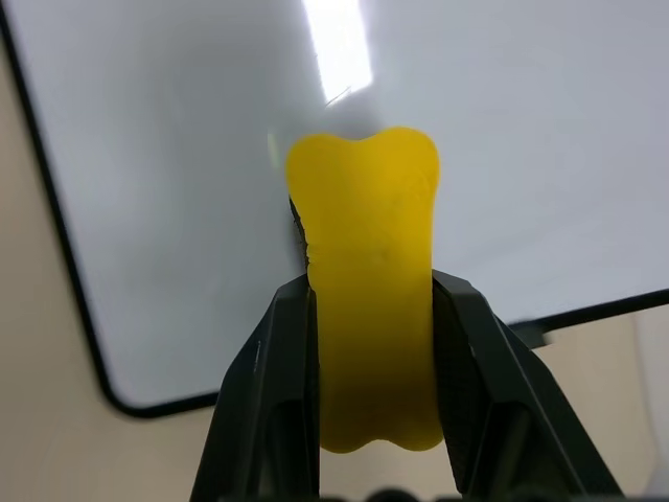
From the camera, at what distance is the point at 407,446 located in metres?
0.084

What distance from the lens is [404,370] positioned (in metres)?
0.082

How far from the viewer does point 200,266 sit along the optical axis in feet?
0.348

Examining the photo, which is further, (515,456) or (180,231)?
(180,231)

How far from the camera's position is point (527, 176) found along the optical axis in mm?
105

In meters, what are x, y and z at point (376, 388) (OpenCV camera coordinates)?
(0.010, 0.028, 0.082)

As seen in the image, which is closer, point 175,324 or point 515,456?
point 515,456

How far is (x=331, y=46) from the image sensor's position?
103 mm

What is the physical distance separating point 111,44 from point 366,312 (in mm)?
90

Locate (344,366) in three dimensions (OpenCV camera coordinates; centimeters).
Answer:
(0.3, 2.3, 8.2)

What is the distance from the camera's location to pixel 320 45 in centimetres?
10.3

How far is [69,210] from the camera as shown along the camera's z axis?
0.342ft

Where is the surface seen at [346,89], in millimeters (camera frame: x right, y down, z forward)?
(5, -41, 104)

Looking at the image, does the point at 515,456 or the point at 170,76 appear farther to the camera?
the point at 170,76

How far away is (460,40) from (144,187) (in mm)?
88

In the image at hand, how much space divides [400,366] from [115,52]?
0.101m

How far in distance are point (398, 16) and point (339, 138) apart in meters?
0.042

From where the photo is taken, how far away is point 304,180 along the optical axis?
0.284 ft

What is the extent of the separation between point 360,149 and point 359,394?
0.165 ft

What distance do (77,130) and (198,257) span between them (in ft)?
0.143

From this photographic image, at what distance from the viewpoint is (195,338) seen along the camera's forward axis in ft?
0.354
